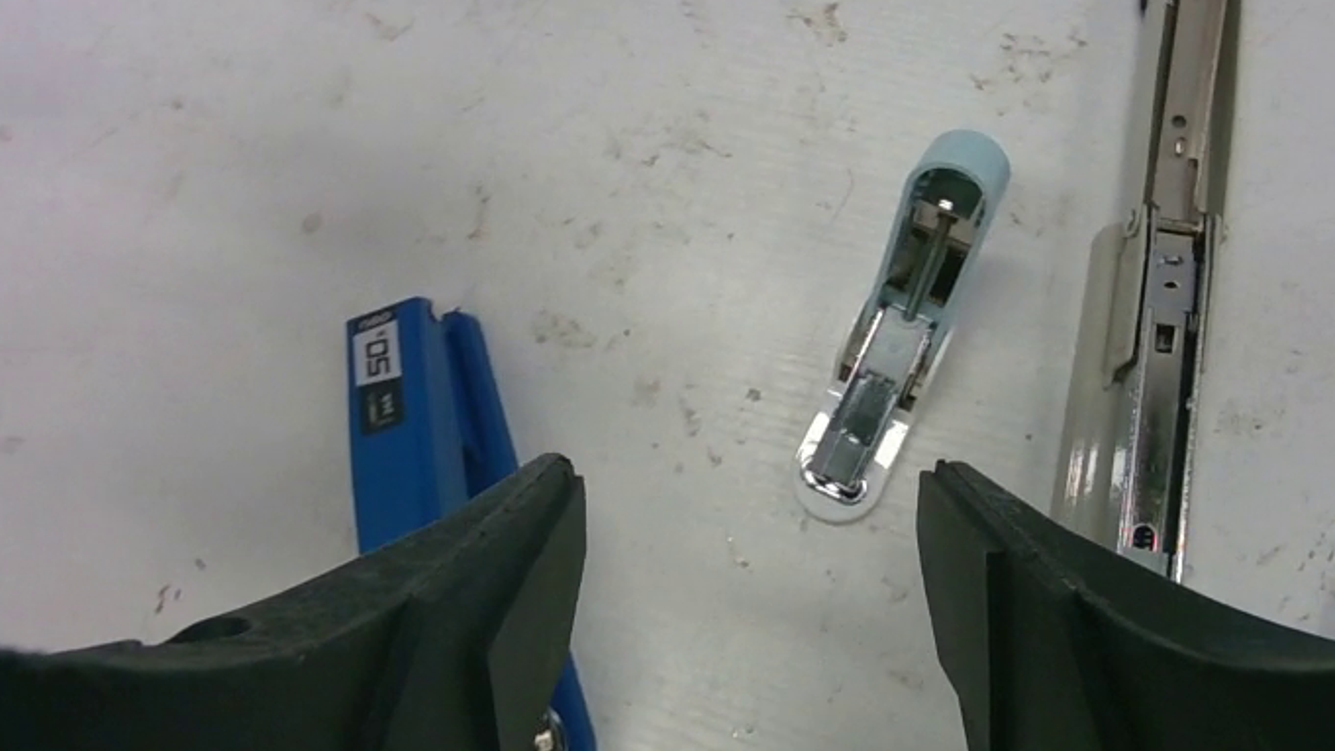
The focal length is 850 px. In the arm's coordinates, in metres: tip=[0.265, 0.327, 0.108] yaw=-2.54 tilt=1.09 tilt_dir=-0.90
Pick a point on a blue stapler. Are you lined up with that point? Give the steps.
Blue stapler: pixel (428, 420)
Spot straight below the gripper: (801, 506)
Error right in the picture: about -0.096 m
Error up in the picture: about 0.021 m
Picture right, in the arm's axes = (cos(yaw), sin(yaw)) = (cos(-2.54), sin(-2.54)) = (-0.824, -0.566)
Picture up, in the arm's axes = (-sin(yaw), cos(yaw)) = (0.566, -0.824)
Move = error right * picture right + error up * picture up = -0.096 * (-0.824, -0.566) + 0.021 * (0.566, -0.824) = (0.091, 0.037) m
New position = tip + move = (0.265, 0.327) + (0.091, 0.037) = (0.356, 0.364) m
Length of the move = sqrt(0.091^2 + 0.037^2) = 0.098 m
Lined up (within 0.02 m)? 0.098 >= 0.02, so no
